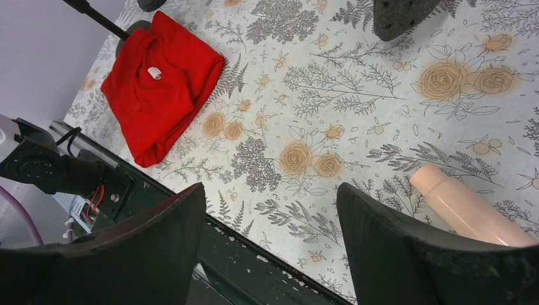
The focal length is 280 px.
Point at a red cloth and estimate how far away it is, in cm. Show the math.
Pixel: (156, 106)
Endpoints: (122, 131), (192, 34)
Size in pixels = √((192 - 122)² + (131 - 34)²) = 120 px
Actual size ≈ 20.4 cm
Depth = focal length · actual size / size in pixels = 280 · 20.4 / 120 = 47.6 cm
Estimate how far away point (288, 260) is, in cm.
29.3
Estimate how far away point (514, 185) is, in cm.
22.2
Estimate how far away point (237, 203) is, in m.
0.345
